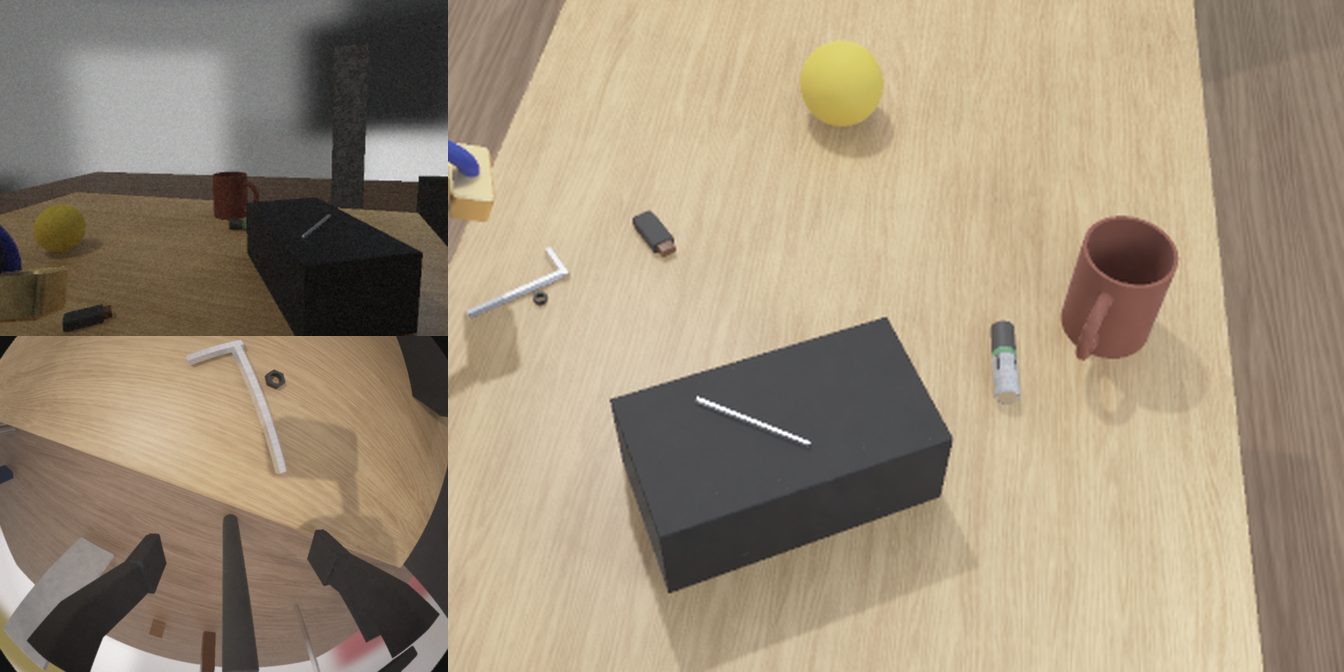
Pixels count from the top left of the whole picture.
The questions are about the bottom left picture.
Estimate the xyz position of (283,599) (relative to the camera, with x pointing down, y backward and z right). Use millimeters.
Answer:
(898, -1312, 556)

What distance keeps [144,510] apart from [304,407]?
103.7 centimetres

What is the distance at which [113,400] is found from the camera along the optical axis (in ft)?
0.238

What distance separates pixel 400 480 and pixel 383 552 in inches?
3.37

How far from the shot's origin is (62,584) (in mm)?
630

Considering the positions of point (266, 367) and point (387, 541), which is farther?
point (387, 541)

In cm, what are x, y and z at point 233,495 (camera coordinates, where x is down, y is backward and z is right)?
(-0.5, -9.7, 0.6)

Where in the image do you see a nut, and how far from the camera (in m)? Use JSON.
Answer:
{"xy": [277, 375], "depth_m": 0.068}

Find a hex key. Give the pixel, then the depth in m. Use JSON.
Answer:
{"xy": [253, 394], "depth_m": 0.070}

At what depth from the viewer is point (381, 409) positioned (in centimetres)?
7.0

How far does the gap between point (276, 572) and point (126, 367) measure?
52.55 inches

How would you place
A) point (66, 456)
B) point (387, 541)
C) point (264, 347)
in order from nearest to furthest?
point (264, 347)
point (387, 541)
point (66, 456)

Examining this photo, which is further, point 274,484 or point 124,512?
point 124,512

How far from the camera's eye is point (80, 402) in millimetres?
69

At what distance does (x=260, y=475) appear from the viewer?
0.303ft

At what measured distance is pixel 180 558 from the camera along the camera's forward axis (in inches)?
43.24

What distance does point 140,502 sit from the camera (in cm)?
93.5

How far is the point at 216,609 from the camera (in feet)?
4.432

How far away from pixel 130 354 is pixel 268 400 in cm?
9.1
